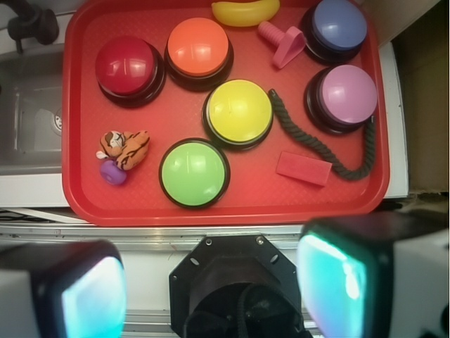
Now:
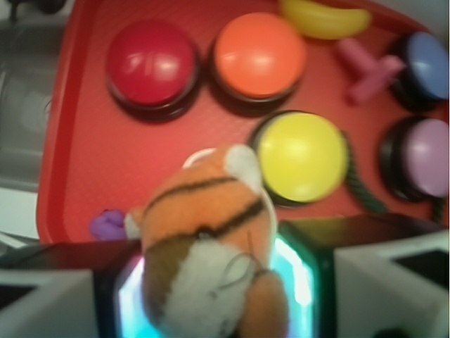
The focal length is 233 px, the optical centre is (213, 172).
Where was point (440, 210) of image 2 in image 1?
[369, 136]
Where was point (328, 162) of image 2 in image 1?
[258, 110]
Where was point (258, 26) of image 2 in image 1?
[194, 27]
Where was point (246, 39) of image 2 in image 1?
[187, 37]
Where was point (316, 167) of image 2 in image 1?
[250, 115]
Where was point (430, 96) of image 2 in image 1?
[340, 49]
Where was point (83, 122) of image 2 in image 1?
[86, 116]
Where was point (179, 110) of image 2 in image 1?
[151, 95]
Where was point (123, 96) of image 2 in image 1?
[110, 92]
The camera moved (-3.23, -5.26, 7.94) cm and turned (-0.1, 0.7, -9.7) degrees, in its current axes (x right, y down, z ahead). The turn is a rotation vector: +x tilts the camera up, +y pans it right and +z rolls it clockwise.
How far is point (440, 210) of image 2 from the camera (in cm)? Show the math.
Same point in image 1: (369, 136)
Lens distortion: too large to triangulate
Depth by eye ≈ 21.6 cm
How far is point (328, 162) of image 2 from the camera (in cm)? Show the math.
Same point in image 1: (258, 110)
Lens distortion: small
With the camera's turn undone = (258, 110) rotated by (0.1, -0.7, 9.7) degrees = (265, 118)
Parallax in x = 265 - 328 = -63 px
Pixels from centre = 265 - 213 = 52 px
Depth = (focal length · move right - pixels from centre · move ahead) / parallax = (233 · (-3.23) - 52 · 7.94) / (-63) = (-752.59 - 412.88) / (-63) = -1165.47 / (-63) = 18.5 cm
